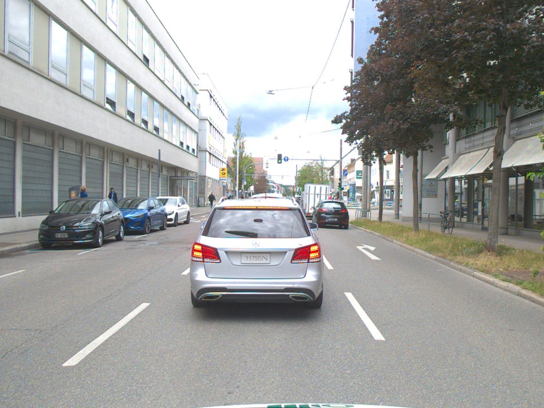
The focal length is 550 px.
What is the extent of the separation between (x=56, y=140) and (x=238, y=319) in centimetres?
1969

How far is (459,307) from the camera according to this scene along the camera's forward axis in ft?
26.7

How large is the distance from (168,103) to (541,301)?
3703 cm

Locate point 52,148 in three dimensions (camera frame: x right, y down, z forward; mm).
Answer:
(-9356, -2272, 23576)

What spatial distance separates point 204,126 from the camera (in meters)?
65.1

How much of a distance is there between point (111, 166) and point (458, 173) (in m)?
19.2

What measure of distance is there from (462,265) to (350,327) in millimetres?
7181

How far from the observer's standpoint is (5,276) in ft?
36.1

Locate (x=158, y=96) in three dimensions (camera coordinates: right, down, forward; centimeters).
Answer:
(-807, -731, 3919)

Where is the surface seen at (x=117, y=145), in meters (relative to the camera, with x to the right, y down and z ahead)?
(-8.28, -3.00, 29.55)

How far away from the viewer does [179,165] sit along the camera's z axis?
47.6m

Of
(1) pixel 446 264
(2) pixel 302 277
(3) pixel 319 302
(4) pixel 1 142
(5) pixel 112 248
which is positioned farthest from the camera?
(4) pixel 1 142

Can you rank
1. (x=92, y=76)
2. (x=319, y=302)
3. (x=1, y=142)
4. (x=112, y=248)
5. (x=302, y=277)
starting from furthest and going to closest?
(x=92, y=76)
(x=1, y=142)
(x=112, y=248)
(x=319, y=302)
(x=302, y=277)

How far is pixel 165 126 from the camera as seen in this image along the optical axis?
139 feet

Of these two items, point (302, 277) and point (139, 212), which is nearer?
point (302, 277)

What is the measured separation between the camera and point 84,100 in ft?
80.7

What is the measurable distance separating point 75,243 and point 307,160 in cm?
4753

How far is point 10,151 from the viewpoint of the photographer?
65.8 feet

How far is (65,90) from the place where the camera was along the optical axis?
73.3 ft

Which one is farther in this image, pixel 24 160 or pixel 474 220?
pixel 474 220

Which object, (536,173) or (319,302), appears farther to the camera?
(536,173)

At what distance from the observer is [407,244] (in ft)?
60.3

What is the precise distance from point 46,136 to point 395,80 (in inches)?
581
